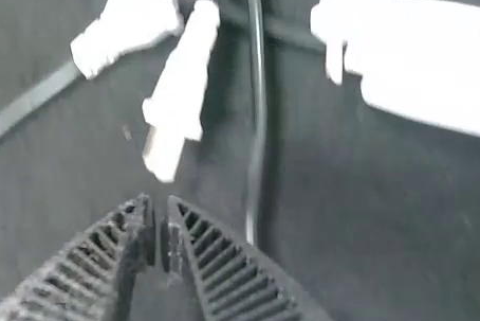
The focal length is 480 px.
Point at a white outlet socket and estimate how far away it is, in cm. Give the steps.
Pixel: (455, 60)
Edge pixels: (435, 126), (461, 4)
Apparent size = √((461 − 435)² + (126 − 4)²) = 125 px
True size ≈ 3.5 cm
Depth = focal length × true size ÷ apparent size = 480 × 3.5 ÷ 125 = 13.4 cm
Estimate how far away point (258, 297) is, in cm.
9.2
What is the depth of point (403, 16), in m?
0.138
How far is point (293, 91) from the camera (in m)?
0.159
